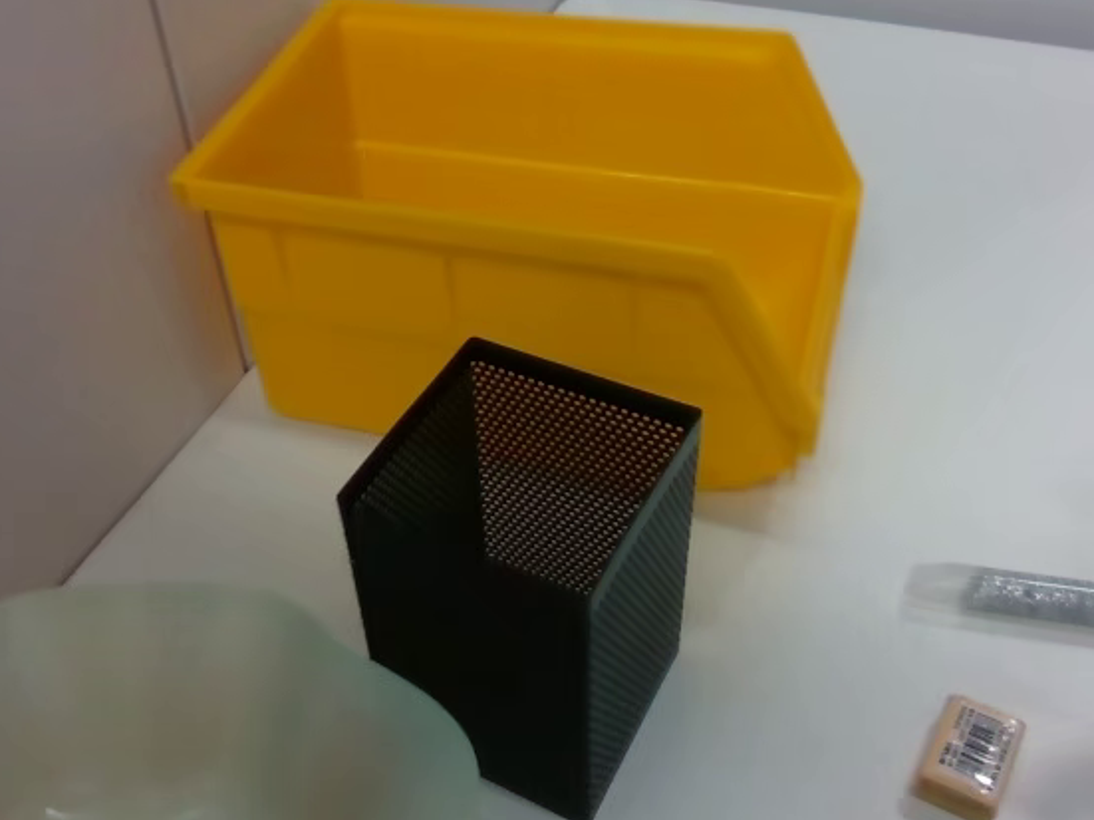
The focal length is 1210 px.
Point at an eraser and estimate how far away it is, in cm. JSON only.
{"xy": [971, 755], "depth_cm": 35.1}
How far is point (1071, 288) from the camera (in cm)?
51.5
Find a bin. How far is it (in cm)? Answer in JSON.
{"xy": [521, 298], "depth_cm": 39.3}
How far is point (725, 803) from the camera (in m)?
0.359
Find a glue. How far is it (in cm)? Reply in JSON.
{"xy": [1003, 598], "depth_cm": 39.3}
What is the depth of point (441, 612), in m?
0.313
